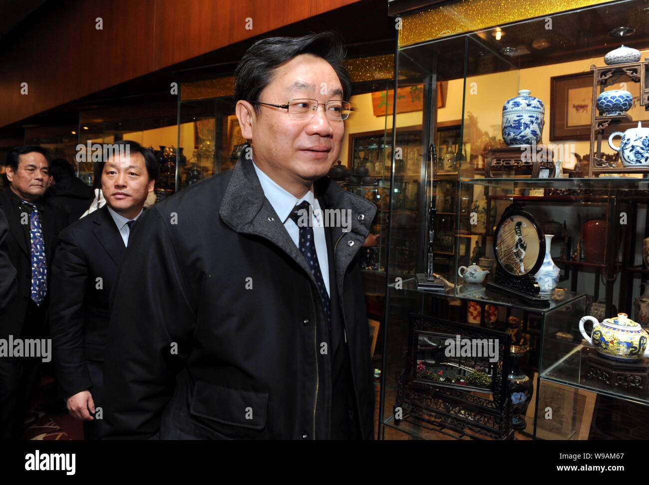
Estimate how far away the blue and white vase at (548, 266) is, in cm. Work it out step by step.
Edges: (554, 235), (539, 293)
Real size ≈ 25.8 cm
Size in the image = sqrt((554 - 539)^2 + (293 - 235)^2) = 60 px
Focal length ≈ 430 px
Distance = focal length * real size / size in the image = 430 * 25.8 / 60 = 184.9 cm
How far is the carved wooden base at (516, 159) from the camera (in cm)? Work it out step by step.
Edges: (485, 163), (554, 161)
Real size ≈ 29.1 cm
Size in the image = sqrt((554 - 485)^2 + (163 - 161)^2) = 69 px
Distance = focal length * real size / size in the image = 430 * 29.1 / 69 = 181.3 cm
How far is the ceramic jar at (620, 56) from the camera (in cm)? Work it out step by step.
Edges: (603, 57), (641, 53)
Real size ≈ 13.8 cm
Size in the image = sqrt((641 - 603)^2 + (57 - 53)^2) = 38 px
Distance = focal length * real size / size in the image = 430 * 13.8 / 38 = 156.2 cm
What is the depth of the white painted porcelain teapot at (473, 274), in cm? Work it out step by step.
Edges: (457, 273), (489, 273)
Real size ≈ 15.3 cm
Size in the image = 489 - 457 = 32 px
Distance = focal length * real size / size in the image = 430 * 15.3 / 32 = 205.6 cm
